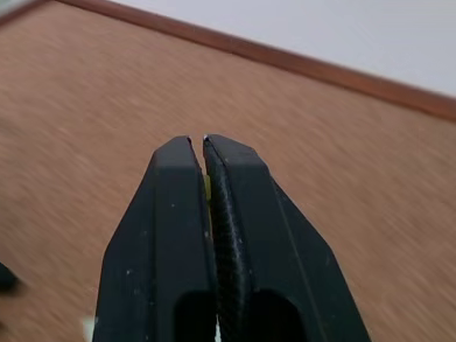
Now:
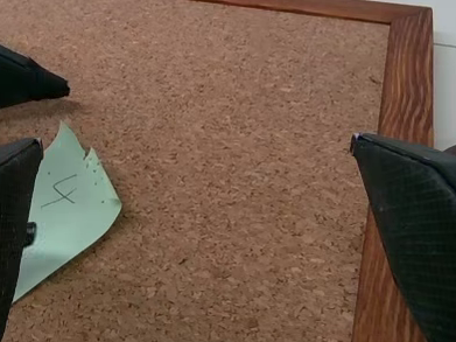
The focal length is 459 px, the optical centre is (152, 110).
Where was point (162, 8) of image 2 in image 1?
[356, 107]
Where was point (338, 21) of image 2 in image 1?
out of view
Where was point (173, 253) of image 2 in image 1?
out of view
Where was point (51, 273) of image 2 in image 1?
out of view
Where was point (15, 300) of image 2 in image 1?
out of view
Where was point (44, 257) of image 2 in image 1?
out of view
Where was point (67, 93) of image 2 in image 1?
hidden
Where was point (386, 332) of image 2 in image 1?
out of view
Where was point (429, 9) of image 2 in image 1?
out of view
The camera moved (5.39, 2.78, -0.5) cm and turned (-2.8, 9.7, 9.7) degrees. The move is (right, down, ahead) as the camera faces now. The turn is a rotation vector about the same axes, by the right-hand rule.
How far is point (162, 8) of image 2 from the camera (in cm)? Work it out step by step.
Same point in image 1: (356, 107)
Lens distortion: small
With the camera's turn undone = (356, 107) rotated by (2.8, -9.7, -9.7) degrees = (264, 59)
Shift in x = 264 - 162 = 102 px
Pixels from centre = 264 - 152 = 112 px
Depth = (focal length * move right - pixels from centre * move ahead) / shift = (459 * 5.39 - 112 * (-0.5)) / 102 = (2474.01 - (-56)) / 102 = 2530.01 / 102 = 24.8 cm
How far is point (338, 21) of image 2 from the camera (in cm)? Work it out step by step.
Same point in image 1: out of view, so can't triangulate
Estimated depth ≈ 22.1 cm
